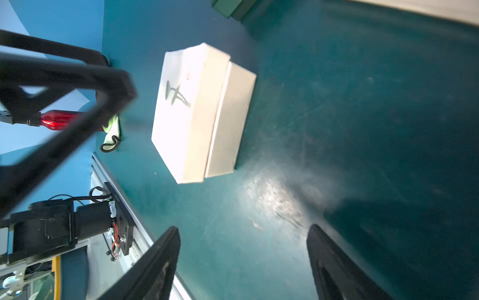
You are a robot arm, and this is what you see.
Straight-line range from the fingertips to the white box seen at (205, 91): 3.5 in.
